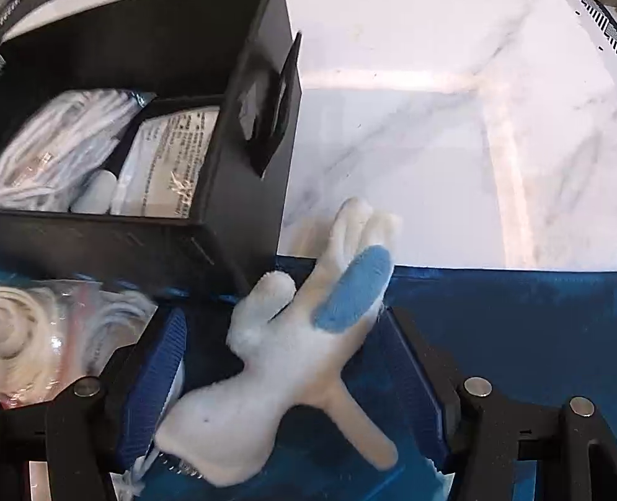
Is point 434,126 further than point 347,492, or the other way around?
point 434,126

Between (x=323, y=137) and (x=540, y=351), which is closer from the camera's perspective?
(x=540, y=351)

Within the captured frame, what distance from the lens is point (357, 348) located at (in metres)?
0.141

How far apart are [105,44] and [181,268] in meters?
0.157

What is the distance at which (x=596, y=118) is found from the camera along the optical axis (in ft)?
0.603

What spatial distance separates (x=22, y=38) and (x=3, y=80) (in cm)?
3.0

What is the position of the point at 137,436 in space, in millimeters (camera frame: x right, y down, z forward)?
(-36, 42, 71)

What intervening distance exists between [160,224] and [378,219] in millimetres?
100

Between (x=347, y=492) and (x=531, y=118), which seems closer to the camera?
(x=347, y=492)

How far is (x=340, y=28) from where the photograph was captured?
0.786ft

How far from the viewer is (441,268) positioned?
0.171 metres

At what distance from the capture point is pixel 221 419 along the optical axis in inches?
5.00

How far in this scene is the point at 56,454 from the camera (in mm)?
52

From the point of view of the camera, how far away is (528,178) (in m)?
0.186

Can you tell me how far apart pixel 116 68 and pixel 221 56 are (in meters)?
0.069

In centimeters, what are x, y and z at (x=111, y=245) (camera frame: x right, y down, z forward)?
(-5.8, -0.1, 10.3)

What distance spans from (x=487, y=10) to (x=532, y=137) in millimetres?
133

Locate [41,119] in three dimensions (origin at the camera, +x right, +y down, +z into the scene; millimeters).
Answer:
(-158, -75, 175)

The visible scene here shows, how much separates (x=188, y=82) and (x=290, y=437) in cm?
19.2

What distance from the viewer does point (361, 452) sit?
12.8cm

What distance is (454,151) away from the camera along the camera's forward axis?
19.8cm
